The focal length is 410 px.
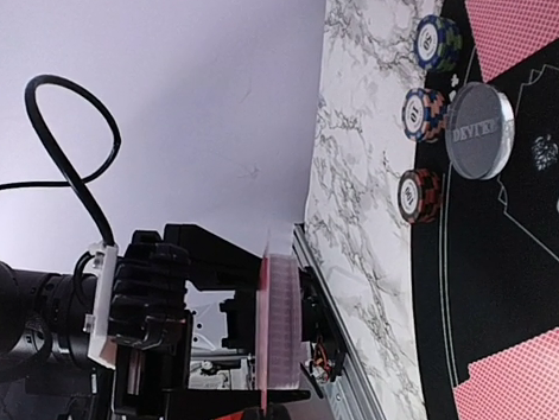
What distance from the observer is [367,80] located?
41.5 cm

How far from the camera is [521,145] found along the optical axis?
198mm

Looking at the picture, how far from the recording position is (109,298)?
124mm

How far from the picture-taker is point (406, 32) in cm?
32.3

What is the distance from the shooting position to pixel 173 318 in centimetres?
12.9

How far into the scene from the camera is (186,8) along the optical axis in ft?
1.83

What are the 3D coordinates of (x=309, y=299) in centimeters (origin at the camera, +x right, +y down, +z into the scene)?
(4.4, 13.1, 59.1)

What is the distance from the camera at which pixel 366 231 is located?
0.43 metres

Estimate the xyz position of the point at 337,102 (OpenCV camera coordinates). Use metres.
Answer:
(0.075, -0.138, 0.511)

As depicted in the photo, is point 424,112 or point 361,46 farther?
point 361,46

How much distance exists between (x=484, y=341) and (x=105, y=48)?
62.0cm

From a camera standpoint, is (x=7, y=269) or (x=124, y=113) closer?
(x=7, y=269)

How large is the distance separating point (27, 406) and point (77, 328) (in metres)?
4.99

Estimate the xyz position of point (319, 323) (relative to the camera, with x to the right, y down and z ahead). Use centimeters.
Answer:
(5.7, 15.8, 55.6)

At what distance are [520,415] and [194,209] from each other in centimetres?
62.4

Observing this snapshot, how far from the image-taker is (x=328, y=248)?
560 mm

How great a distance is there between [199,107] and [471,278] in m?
0.51

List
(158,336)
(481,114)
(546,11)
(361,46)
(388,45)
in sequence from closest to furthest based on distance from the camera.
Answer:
(158,336) → (546,11) → (481,114) → (388,45) → (361,46)

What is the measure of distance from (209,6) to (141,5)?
10.4 cm

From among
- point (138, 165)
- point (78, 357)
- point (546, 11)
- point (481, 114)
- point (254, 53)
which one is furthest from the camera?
point (138, 165)

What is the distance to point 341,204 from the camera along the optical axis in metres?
0.51

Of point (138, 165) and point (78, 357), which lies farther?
point (138, 165)

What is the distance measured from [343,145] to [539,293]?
34.5 centimetres
